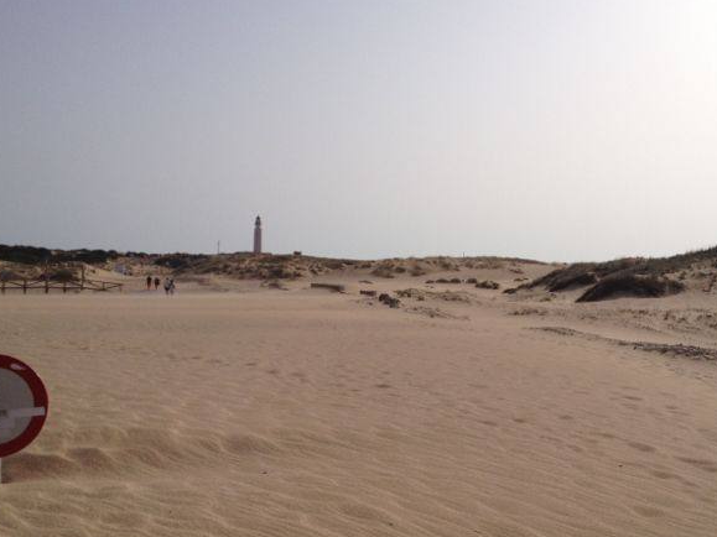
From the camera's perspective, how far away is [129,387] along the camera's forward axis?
32.0 ft

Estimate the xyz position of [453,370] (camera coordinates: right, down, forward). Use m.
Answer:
(1.75, 1.87, 12.38)

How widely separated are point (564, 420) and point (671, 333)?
1384cm

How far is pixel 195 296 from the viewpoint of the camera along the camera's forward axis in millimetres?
38462

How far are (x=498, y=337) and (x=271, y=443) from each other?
11.9 metres

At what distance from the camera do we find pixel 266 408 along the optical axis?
8.67 metres

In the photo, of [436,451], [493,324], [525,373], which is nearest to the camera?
[436,451]

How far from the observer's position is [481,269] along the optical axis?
59.2 meters

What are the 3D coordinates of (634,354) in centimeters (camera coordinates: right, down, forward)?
(639, 200, 1547)

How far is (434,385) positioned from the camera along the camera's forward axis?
1084 centimetres

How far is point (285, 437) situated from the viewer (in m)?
7.32

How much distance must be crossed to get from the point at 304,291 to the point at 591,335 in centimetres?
2641

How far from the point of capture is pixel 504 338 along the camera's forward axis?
1783cm

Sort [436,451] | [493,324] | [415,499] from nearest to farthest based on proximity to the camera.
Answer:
[415,499], [436,451], [493,324]

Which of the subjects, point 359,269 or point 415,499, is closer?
point 415,499

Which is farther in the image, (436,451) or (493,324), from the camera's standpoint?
(493,324)

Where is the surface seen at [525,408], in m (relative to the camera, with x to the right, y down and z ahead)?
(2.30, 1.94, 9.27)

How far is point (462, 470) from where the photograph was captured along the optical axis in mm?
6359

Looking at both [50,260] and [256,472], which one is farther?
[50,260]

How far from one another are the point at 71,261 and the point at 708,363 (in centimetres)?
6788

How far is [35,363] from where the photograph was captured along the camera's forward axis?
39.2 ft

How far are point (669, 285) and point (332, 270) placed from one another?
3222 cm

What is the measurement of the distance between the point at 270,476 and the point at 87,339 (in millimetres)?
11496
